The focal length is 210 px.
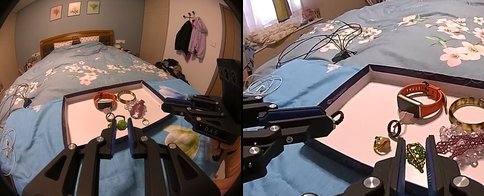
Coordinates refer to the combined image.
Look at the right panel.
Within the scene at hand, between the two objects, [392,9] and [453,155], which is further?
[392,9]

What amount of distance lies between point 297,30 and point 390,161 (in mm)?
2448

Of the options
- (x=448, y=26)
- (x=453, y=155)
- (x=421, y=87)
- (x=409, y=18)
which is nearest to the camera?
(x=453, y=155)

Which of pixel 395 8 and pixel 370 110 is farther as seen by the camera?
pixel 395 8

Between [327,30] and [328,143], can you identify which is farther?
[327,30]

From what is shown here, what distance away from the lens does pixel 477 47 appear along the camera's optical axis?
526 millimetres

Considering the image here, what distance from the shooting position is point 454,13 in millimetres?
804

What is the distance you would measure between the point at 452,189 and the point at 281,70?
1.875 ft

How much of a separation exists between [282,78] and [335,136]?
299mm

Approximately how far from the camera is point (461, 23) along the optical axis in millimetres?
713

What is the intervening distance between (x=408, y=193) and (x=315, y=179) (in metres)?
0.115

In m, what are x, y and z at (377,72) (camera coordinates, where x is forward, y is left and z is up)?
(0.377, -0.026, 0.048)

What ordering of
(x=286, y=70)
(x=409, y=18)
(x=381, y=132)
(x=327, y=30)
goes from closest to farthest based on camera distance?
(x=381, y=132)
(x=286, y=70)
(x=409, y=18)
(x=327, y=30)

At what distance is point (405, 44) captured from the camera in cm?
60.8

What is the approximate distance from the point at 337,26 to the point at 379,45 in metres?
0.579

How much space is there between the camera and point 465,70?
0.457 m

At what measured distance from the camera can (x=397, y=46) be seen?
0.615m

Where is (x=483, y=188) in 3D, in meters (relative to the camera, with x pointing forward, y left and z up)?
(0.065, -0.045, -0.037)

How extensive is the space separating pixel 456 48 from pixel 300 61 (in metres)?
0.451

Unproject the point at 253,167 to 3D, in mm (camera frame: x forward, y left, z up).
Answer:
(112, 73, -43)

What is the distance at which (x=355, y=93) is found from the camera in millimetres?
364

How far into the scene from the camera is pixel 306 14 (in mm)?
2534

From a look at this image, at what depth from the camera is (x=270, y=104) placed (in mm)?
174
